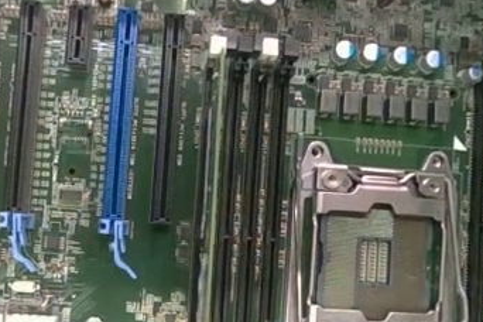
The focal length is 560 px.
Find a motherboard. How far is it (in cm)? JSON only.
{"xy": [246, 157], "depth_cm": 24.6}
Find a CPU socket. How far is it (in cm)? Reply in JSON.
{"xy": [374, 249], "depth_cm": 24.7}
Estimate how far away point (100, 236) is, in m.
0.24
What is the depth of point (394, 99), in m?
0.25
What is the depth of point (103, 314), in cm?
24.0
